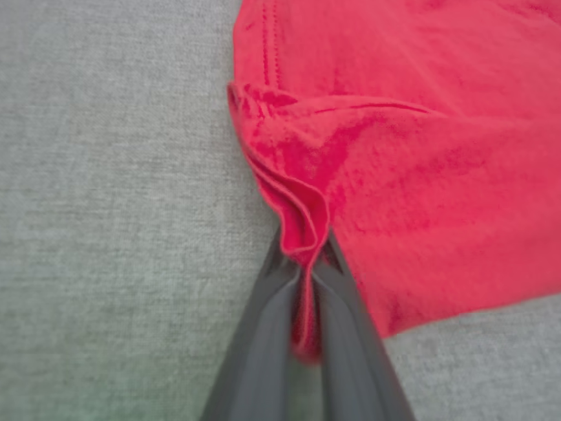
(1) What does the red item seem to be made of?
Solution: It seems to be made of soft fabric.
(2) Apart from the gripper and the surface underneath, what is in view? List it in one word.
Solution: Cloth
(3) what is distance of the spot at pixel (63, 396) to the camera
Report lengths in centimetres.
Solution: 7.9 cm
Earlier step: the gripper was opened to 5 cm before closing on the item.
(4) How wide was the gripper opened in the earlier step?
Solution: 5 cm
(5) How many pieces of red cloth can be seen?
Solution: There is one piece of red cloth.
